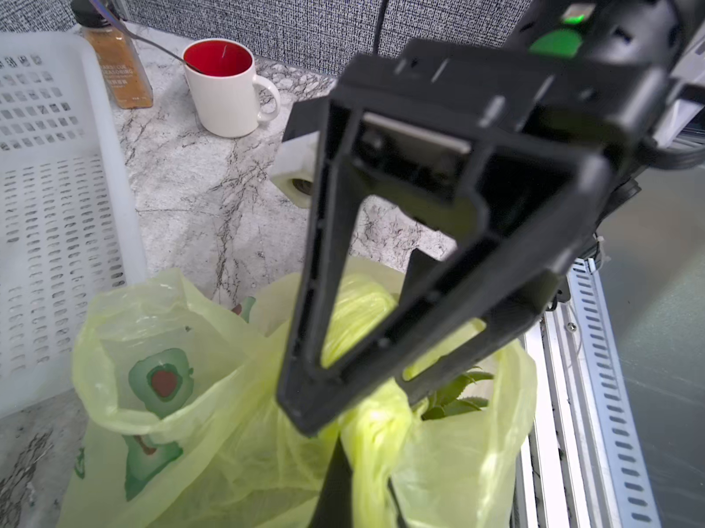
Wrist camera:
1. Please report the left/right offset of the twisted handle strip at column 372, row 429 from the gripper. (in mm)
Maybe 6 mm to the right.
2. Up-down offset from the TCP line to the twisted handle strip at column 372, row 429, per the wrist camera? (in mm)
Offset is 17 mm up.
